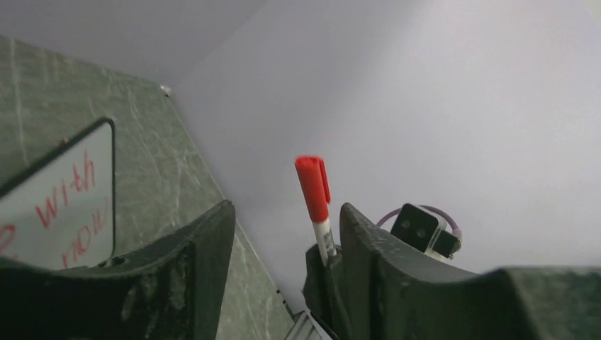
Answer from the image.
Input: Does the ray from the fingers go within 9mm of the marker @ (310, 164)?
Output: Nope
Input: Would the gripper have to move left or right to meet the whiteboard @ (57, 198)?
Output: Left
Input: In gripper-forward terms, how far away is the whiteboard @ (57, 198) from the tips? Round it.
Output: Approx. 2in
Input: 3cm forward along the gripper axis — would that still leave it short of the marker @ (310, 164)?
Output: Nope
